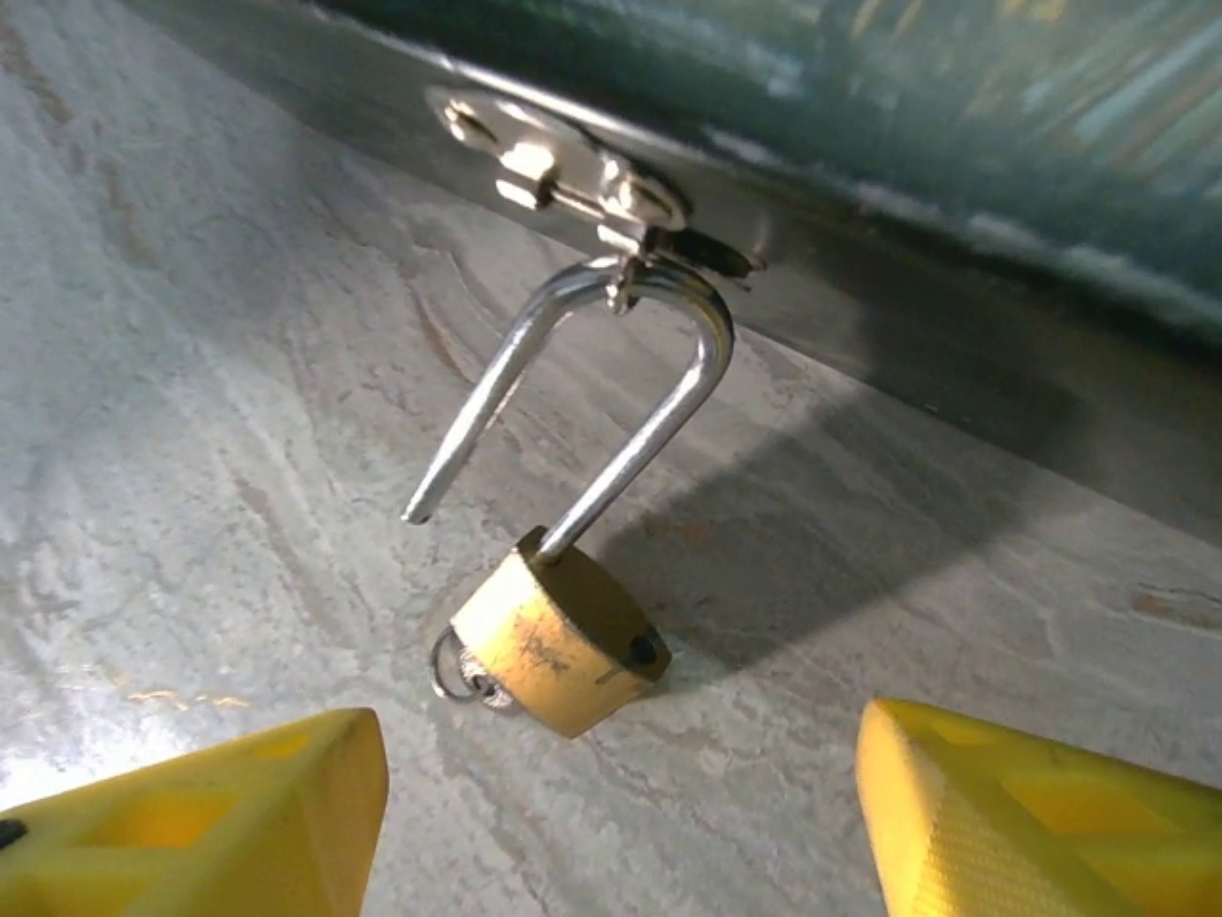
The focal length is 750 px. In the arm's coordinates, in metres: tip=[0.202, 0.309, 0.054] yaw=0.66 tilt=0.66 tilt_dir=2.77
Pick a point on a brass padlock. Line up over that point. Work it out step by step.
Brass padlock: pixel (558, 640)
Going straight down, the gripper lands at: (700, 687)
Error right in the image ≈ -0.015 m
Error up in the image ≈ 0.009 m
Image right, in the arm's axes = (cos(yaw), sin(yaw)) = (cos(0.66), sin(0.66)) = (0.790, 0.613)
Image up, in the arm's axes = (-sin(yaw), cos(yaw)) = (-0.613, 0.790)
Move = error right * image right + error up * image up = -0.015 * (0.790, 0.613) + 0.009 * (-0.613, 0.790) = (-0.017, -0.002) m
Target = tip + move = (0.202, 0.309) + (-0.017, -0.002) = (0.185, 0.307) m
Distance to move = sqrt((-0.017)^2 + (-0.002)^2) = 0.017 m
Already lined up (within 0.02 m)? 0.017 < 0.02, so yes
